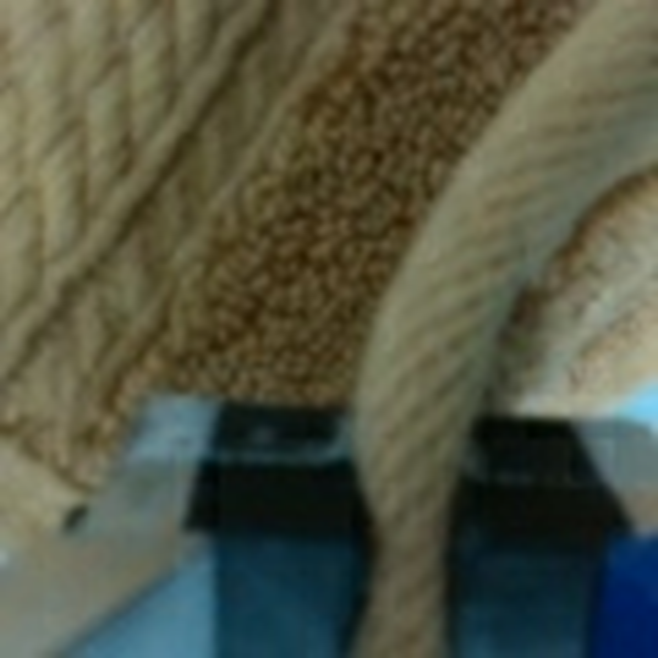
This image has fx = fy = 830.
What is the distance between the camera and the spot at pixel x=403, y=594?

0.070 m

What is the distance between the camera and the spot at pixel x=430, y=463?

0.078 m

What is the distance between the camera and the spot at pixel x=403, y=534?

0.070 m

